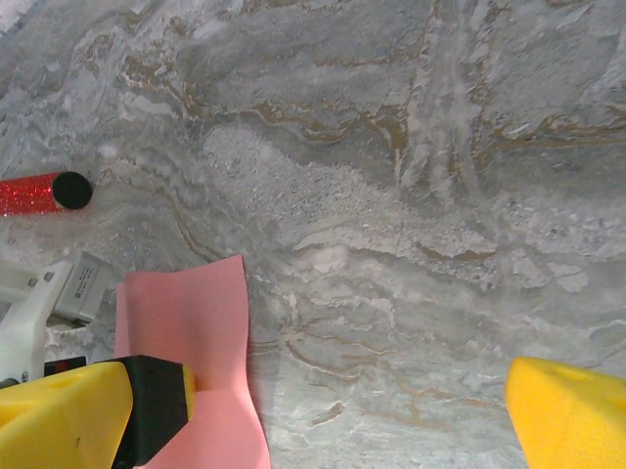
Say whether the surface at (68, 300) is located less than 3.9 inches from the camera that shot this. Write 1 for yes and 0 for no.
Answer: 0
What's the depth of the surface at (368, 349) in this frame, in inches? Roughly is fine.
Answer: 9
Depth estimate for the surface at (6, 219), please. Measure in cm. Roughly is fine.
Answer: 47
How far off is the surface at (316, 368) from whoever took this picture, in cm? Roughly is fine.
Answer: 23
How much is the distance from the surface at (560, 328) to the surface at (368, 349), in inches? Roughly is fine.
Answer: 4
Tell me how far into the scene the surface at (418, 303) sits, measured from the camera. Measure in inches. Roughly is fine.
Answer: 8
